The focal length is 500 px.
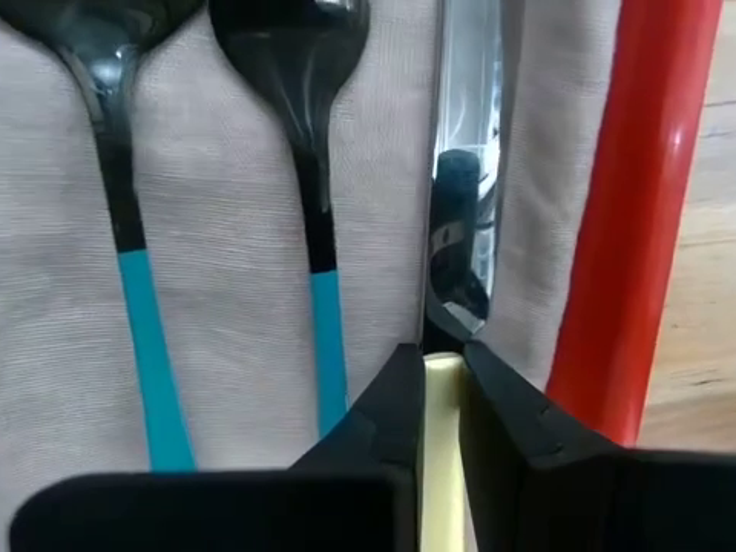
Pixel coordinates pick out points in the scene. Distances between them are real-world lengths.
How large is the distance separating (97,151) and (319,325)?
52 mm

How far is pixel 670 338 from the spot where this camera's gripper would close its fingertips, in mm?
70

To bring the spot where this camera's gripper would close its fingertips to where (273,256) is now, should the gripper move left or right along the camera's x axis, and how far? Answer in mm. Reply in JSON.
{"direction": "left", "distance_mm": 33}

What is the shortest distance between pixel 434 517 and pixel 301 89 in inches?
3.46

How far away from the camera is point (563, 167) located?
0.319 ft

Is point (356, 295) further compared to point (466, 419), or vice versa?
point (356, 295)

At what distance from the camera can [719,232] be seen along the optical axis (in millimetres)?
120

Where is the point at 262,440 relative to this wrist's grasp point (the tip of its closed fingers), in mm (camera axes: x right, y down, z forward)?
(-38, 18, 3)

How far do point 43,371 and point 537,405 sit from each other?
0.092m

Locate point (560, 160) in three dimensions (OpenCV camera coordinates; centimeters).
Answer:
(3.8, -2.3, 9.6)

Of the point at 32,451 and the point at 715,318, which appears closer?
the point at 32,451

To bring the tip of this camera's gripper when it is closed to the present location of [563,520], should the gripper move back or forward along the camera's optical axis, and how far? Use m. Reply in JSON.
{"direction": "back", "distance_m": 0.061}

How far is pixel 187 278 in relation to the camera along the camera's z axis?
97mm

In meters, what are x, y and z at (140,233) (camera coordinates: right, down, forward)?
(-0.042, -0.008, 0.093)

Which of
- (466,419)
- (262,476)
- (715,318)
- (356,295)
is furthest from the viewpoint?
(715,318)

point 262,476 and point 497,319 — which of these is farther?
point 497,319

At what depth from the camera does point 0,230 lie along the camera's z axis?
0.289ft

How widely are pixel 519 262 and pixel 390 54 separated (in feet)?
0.160

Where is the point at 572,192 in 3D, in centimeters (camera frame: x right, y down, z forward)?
(4.2, -1.7, 9.9)

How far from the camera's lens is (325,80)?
8.8 cm

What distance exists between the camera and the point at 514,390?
78 millimetres

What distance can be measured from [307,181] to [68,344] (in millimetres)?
56

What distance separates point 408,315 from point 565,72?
5.6 cm

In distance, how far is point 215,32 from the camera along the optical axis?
83 mm

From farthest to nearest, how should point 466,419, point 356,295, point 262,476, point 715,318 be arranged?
point 715,318 → point 356,295 → point 466,419 → point 262,476

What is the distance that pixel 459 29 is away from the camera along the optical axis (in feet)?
0.279

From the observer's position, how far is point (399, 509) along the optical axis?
1.48 inches
